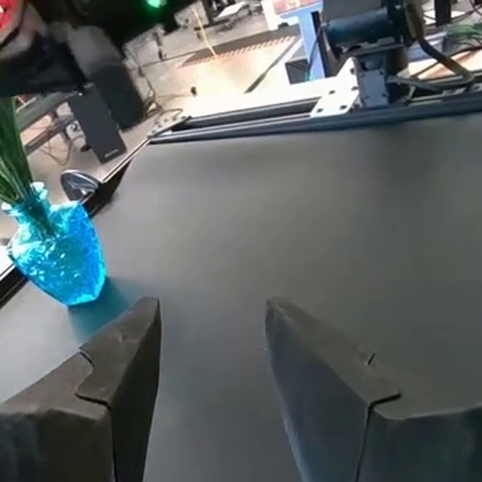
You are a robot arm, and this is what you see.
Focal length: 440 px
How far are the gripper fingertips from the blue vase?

0.329 metres

